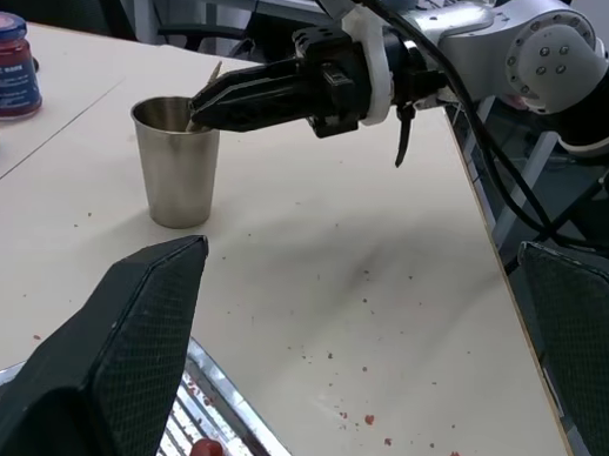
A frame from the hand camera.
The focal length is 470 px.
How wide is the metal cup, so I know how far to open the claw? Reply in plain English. The metal cup has a width of 52mm.
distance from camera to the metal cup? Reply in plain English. From where the picture was taken, the metal cup is about 319mm away.
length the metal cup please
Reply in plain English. Lengthwise, the metal cup comes in at around 97mm.
